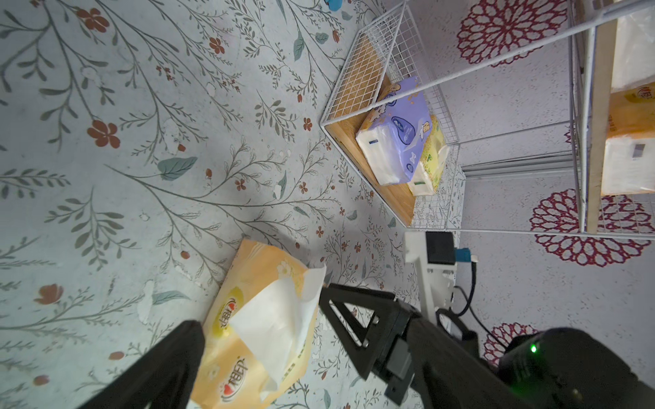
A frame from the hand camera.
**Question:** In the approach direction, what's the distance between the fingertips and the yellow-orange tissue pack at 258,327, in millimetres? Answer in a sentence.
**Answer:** The fingertips would draw even with the yellow-orange tissue pack at 258,327 after a forward move of 44 mm.

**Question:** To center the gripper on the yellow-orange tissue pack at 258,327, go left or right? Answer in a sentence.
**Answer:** To center on the yellow-orange tissue pack at 258,327, the arm must translate left.

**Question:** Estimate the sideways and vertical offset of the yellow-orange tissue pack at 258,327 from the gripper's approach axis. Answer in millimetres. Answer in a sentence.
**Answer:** Move the gripper 37 mm to the left and 58 mm down.

